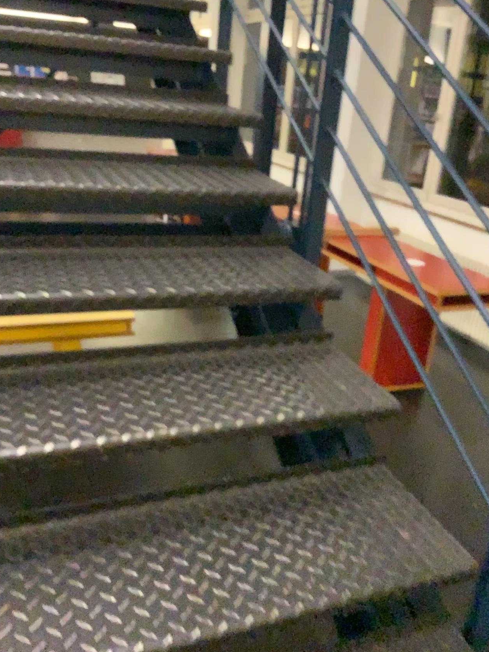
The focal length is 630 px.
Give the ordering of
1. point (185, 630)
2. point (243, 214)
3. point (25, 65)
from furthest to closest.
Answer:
point (25, 65) > point (243, 214) > point (185, 630)

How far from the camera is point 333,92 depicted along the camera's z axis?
1699 millimetres

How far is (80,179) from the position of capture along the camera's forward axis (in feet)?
5.41

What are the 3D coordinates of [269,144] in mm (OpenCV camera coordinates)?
(79, -574, 1975)

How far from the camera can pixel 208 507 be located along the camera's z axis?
4.03 feet

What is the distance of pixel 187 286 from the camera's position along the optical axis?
1418 mm

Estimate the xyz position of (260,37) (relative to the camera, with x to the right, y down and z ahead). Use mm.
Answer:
(53, -937, 2021)

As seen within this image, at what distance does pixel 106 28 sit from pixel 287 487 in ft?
5.63

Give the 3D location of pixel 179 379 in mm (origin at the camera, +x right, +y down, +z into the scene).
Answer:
(-138, 114, 1333)

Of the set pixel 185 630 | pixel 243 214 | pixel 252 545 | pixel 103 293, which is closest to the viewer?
pixel 185 630

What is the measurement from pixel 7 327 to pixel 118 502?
8.60ft

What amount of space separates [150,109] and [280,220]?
19.6 inches

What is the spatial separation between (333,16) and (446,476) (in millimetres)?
2339

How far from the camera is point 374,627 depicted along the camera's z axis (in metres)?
1.29

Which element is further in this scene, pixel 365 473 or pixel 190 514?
pixel 365 473

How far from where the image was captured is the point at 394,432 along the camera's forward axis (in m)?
3.57

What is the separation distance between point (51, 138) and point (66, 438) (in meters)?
0.98

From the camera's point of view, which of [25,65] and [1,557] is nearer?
[1,557]

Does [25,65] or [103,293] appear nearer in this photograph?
[103,293]

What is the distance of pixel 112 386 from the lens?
1.28 m

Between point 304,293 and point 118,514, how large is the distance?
0.67 m

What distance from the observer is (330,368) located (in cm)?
148

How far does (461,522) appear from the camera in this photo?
2.81m
